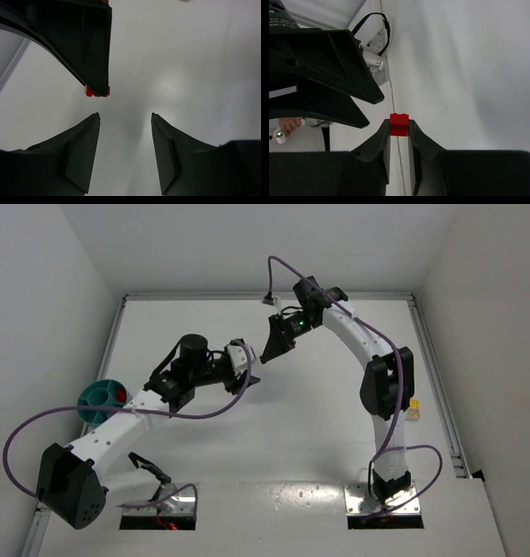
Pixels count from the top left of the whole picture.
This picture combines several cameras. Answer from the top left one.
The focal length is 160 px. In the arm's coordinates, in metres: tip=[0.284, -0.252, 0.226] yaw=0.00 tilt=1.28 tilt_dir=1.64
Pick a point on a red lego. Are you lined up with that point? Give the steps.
Red lego: pixel (89, 92)
Spot straight below the gripper: (151, 145)
Error right in the image ≈ -0.035 m
Error up in the image ≈ 0.027 m
Image right, in the arm's axes = (cos(yaw), sin(yaw)) = (cos(0.00), sin(0.00)) = (1.000, 0.000)
Image up, in the arm's axes = (-sin(yaw), cos(yaw)) = (0.000, 1.000)
Move = error right × image right + error up × image up = -0.035 × (1.000, 0.000) + 0.027 × (0.000, 1.000) = (-0.035, 0.027) m
Target = tip + move = (0.284, -0.252) + (-0.035, 0.027) = (0.249, -0.225) m
Length of the move = √((-0.035)² + 0.027²) = 0.044 m
Lined up (within 0.02 m)? 0.044 ≥ 0.02, so no
